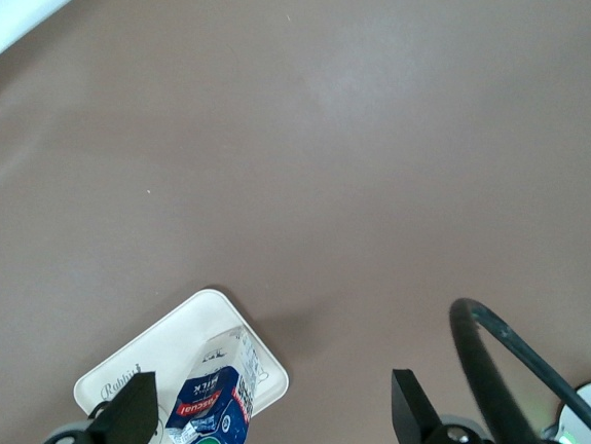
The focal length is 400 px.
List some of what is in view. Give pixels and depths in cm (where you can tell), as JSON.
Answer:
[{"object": "milk", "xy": [210, 410], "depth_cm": 41.2}, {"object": "black cable", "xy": [536, 363]}]

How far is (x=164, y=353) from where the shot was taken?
64.7 cm

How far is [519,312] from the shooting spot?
636 mm

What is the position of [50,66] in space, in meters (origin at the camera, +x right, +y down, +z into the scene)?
(-0.359, -0.229, 0.590)

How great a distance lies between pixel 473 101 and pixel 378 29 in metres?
0.175

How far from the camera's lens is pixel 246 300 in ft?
2.094

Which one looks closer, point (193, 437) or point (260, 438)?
point (193, 437)

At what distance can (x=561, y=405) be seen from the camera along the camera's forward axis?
65.5cm

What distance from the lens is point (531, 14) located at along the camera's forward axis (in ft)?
1.871

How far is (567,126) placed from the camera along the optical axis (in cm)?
59.2

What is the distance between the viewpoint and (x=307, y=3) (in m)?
0.573

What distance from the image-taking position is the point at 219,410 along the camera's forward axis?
41.1 cm

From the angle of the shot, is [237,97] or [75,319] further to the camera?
[75,319]

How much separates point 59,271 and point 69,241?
5.5 cm

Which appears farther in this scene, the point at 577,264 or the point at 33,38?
the point at 577,264

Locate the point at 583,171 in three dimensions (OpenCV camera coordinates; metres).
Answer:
(0.442, -0.078, 0.601)

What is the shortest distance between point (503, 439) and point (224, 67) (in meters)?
0.592

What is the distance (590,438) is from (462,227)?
0.381 m
